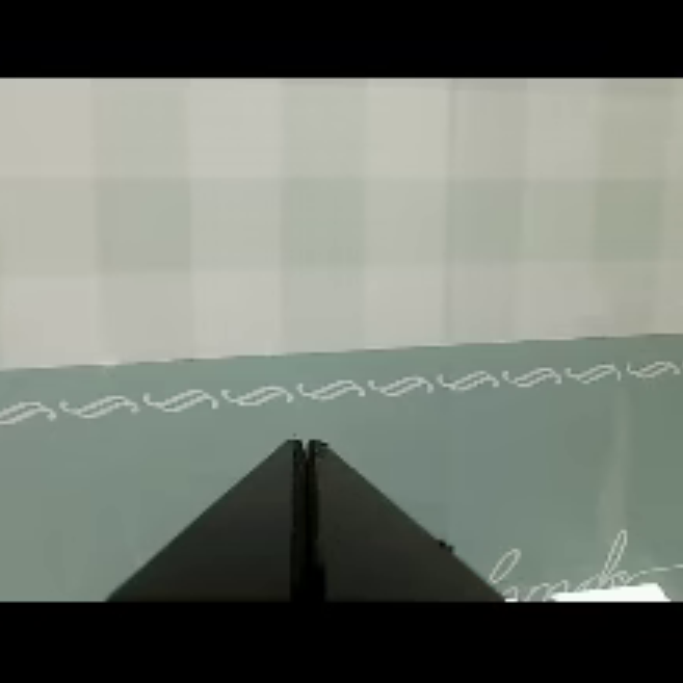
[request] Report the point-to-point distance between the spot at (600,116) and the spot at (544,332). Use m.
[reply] 0.106
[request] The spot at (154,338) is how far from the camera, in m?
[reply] 0.325
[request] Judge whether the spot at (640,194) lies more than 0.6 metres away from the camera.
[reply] no
